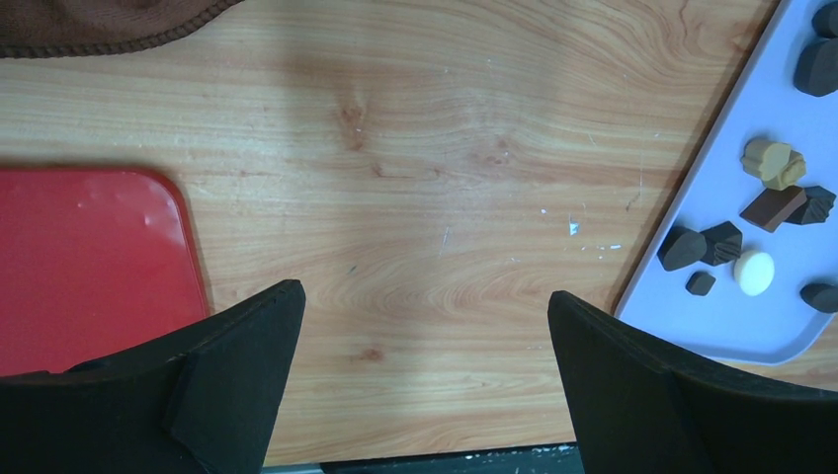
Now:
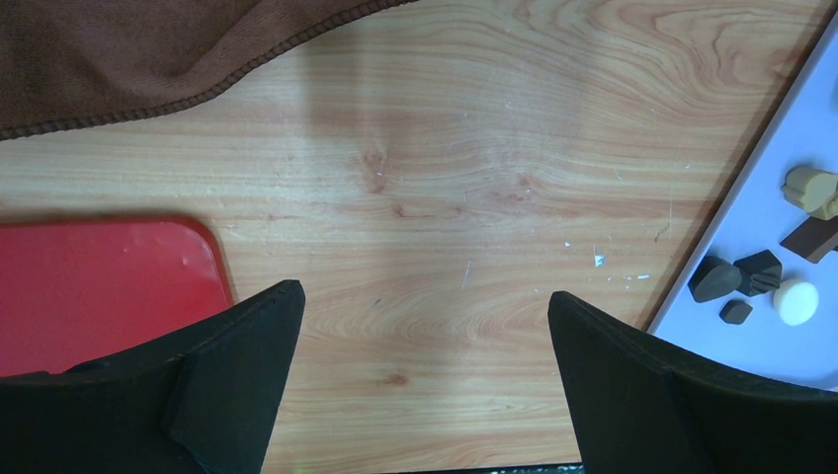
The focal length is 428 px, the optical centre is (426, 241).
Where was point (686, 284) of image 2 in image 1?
[655, 254]
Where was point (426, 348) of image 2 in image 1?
[402, 320]
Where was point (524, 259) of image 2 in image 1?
[501, 225]
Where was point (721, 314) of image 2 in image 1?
[687, 286]
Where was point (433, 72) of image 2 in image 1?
[415, 25]
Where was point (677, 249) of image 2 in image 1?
[647, 219]
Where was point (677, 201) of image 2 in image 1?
[647, 170]
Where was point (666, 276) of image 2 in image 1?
[637, 246]
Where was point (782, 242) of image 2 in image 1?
[741, 213]
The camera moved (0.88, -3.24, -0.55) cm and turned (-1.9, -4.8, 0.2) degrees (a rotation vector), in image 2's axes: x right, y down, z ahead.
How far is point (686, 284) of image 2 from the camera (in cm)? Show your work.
In image 1: (655, 254)
Lens distortion: small
Corrected for the turn = (655, 254) rotated by (1.9, 4.8, -0.2) degrees = (703, 239)
Shift in y = 239 - 284 = -45 px
Pixels from centre = 239 - 241 = -2 px
Depth = (focal length · move down - pixels from centre · move ahead) / shift = (428 · (-3.24) - (-2) · (-0.55)) / (-45) = (-1386.72 - 1.1) / (-45) = -1387.82 / (-45) = 30.8 cm
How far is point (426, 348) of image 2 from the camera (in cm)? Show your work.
In image 1: (402, 320)
Lens distortion: small
Corrected for the turn = (402, 320) rotated by (1.9, 4.8, -0.2) degrees = (438, 305)
Shift in y = 305 - 348 = -43 px
Pixels from centre = 305 - 241 = 64 px
Depth = (focal length · move down - pixels from centre · move ahead) / shift = (428 · (-3.24) - 64 · (-0.55)) / (-43) = (-1386.72 - (-35.2)) / (-43) = -1351.52 / (-43) = 31.4 cm
